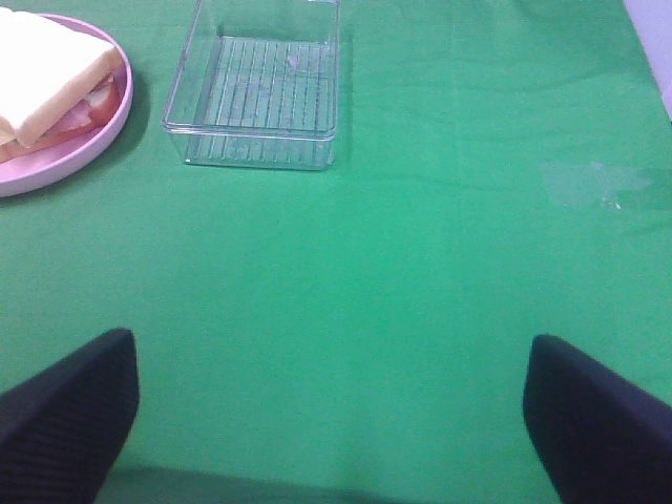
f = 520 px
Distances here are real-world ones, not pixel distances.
* **line length the spot at pixel (32, 169) to the spot at pixel (348, 296):** 26.7 cm
* **depth of the spot at pixel (536, 392):** 11.7 cm
* **line length the spot at pixel (307, 438) to the spot at pixel (536, 392):** 22.9 cm
* **the spot at pixel (348, 296) observed depth:** 37.2 cm
* **the spot at pixel (87, 379) z-depth:** 9.5 cm
* **lens-to-spot at pixel (547, 88) distance:** 51.1 cm
* **front-most of the spot at pixel (307, 438), the spot at pixel (375, 294):** The spot at pixel (307, 438)
